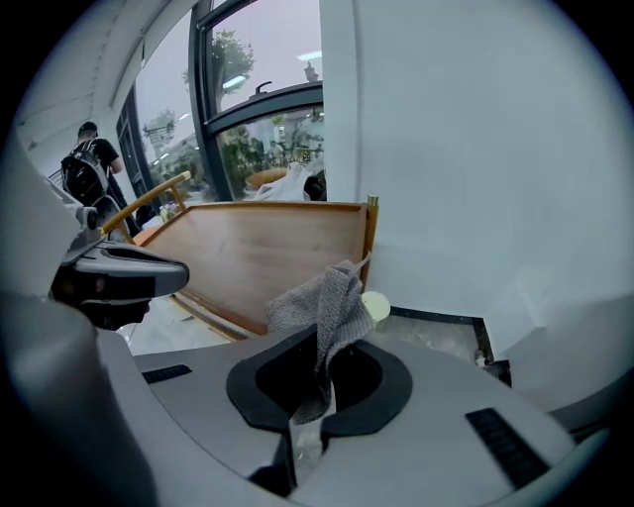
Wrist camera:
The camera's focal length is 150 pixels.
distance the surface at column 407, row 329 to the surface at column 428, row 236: 538 millimeters.
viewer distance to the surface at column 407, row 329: 694 millimeters.
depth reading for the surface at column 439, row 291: 572 millimeters.
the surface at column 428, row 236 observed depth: 458 millimeters.
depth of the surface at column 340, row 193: 468 millimeters.
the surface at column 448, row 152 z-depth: 295 millimeters.
